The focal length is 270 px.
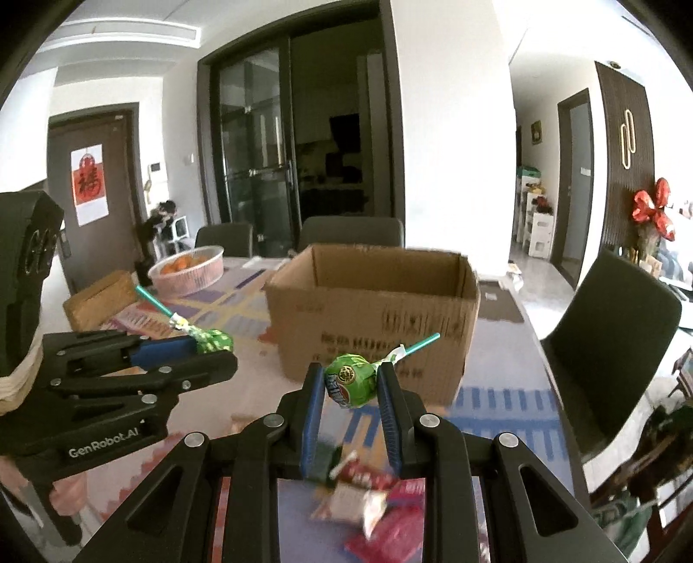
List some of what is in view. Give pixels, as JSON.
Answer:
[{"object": "brown block", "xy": [102, 299]}]

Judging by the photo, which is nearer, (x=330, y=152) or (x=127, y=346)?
(x=127, y=346)

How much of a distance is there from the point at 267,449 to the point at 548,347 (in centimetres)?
88.1

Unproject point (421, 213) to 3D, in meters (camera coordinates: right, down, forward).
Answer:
(0.379, -0.452, 1.336)

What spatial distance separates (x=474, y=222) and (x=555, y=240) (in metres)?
2.372

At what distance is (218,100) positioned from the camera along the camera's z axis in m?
1.447

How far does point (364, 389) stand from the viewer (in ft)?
0.360

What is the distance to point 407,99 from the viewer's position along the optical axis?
1065mm

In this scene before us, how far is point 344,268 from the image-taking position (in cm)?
40.3

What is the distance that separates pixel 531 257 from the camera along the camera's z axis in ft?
9.510

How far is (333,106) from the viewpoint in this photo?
1.408 m

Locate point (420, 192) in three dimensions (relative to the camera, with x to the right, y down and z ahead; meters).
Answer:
(0.368, -0.551, 1.287)

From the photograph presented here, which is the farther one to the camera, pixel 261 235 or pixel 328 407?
pixel 261 235

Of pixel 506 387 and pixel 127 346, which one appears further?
pixel 506 387

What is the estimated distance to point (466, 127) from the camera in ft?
3.423

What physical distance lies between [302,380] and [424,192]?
1.233 m

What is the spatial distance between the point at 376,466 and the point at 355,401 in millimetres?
177

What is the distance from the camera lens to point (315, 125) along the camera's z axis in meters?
1.505
